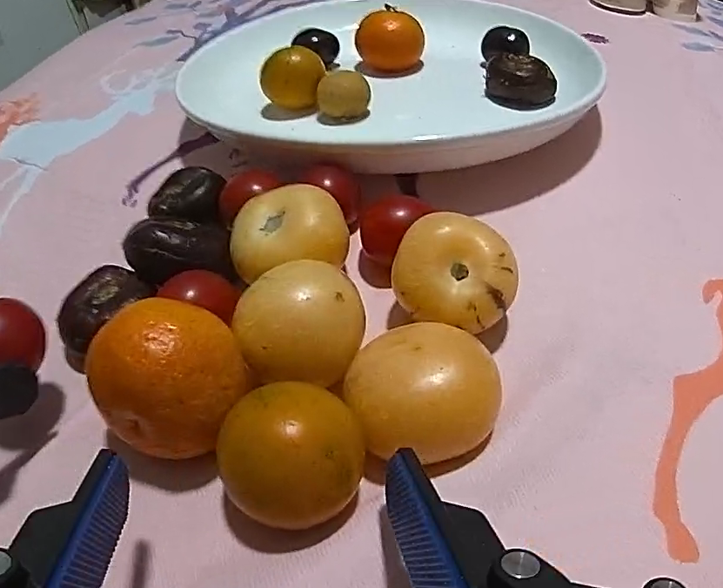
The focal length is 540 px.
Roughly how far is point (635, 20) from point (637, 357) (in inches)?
18.00

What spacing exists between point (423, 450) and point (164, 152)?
0.250 meters

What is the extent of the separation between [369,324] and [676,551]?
12.7 cm

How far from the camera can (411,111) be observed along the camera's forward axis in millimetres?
290

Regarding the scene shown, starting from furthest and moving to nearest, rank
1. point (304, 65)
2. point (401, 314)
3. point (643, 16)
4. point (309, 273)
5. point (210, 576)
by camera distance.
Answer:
point (643, 16) → point (304, 65) → point (401, 314) → point (309, 273) → point (210, 576)

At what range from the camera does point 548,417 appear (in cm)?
15.4

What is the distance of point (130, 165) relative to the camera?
29.3 centimetres

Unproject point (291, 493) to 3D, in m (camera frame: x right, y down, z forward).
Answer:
(-0.016, 0.047, 0.119)

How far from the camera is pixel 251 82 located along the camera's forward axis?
0.336 metres

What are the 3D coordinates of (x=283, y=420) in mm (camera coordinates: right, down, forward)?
(-18, 30, 123)

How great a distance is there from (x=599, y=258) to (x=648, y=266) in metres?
0.022

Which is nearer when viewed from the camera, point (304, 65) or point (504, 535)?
point (504, 535)

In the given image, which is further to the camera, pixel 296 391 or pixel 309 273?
pixel 309 273

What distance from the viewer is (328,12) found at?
38.3 centimetres

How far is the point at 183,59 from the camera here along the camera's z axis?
42.6 cm

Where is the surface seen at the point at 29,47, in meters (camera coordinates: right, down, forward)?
(-0.924, -0.746, 1.220)

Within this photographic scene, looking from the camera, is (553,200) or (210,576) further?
(553,200)

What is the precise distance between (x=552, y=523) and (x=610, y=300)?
9.2 cm

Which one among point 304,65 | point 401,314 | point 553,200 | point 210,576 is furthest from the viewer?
point 304,65

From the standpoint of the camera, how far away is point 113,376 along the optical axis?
132 millimetres

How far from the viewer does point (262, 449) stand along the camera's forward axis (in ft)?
0.394

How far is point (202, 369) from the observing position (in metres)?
0.135

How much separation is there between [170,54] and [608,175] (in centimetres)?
39.4
